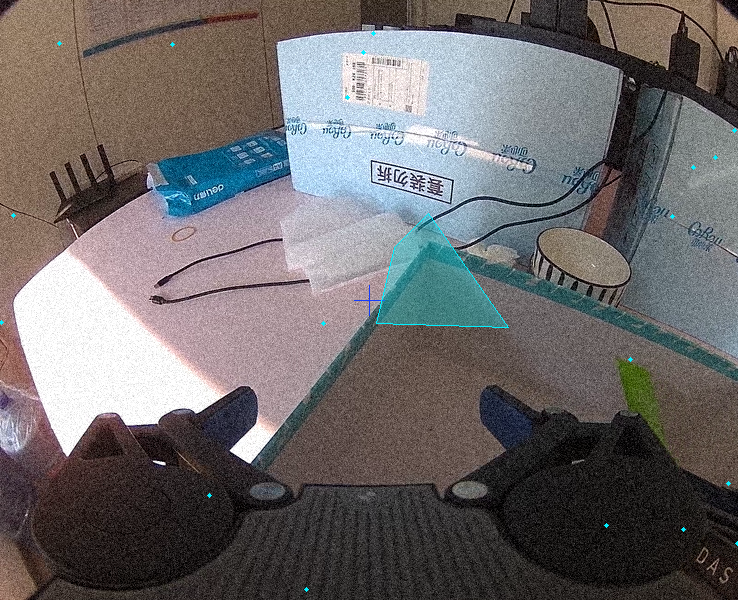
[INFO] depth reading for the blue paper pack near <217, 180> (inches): 21.8
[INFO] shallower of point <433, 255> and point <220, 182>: point <433, 255>
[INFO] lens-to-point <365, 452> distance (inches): 9.8
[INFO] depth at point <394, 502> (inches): 2.2
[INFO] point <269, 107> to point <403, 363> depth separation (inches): 64.2
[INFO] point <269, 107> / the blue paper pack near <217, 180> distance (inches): 71.2
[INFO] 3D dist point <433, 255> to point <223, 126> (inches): 79.1
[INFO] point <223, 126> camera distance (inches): 67.3
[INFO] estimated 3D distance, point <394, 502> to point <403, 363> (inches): 9.8
